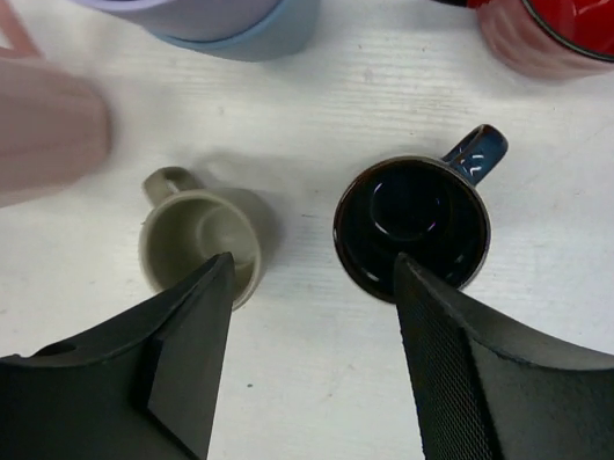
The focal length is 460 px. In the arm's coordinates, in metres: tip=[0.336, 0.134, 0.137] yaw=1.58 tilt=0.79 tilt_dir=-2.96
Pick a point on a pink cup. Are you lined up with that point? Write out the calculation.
Pink cup: at (21, 128)
Where the gripper would land if lowered straight down: (329, 229)
Gap right in the picture ≈ -0.133 m
Gap up in the picture ≈ 0.043 m
Picture right, in the arm's axes = (cos(yaw), sin(yaw)) = (cos(1.58), sin(1.58)) = (-0.009, 1.000)
Picture up, in the arm's axes = (-sin(yaw), cos(yaw)) = (-1.000, -0.009)
Move = gap right × picture right + gap up × picture up = -0.133 × (-0.009, 1.000) + 0.043 × (-1.000, -0.009) = (-0.042, -0.133) m
Target = tip + move = (0.336, 0.134) + (-0.042, -0.133) = (0.294, 0.001) m
Distance to move = √((-0.042)² + (-0.133)²) = 0.139 m
Lined up (within 0.02 m)? 0.139 ≥ 0.02, so no
